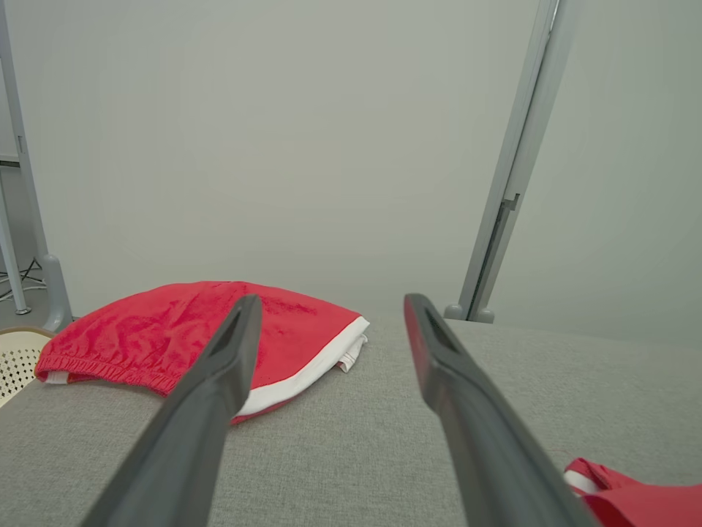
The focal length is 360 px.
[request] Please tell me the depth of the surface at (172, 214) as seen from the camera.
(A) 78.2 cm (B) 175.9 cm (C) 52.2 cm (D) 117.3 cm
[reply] A
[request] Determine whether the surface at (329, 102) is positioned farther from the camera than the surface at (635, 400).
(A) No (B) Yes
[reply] B
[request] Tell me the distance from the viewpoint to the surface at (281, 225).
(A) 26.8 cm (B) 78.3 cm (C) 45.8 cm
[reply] B
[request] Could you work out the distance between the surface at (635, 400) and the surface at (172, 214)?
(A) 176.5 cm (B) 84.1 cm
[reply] B
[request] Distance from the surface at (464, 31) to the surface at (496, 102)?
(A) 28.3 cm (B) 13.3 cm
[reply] B
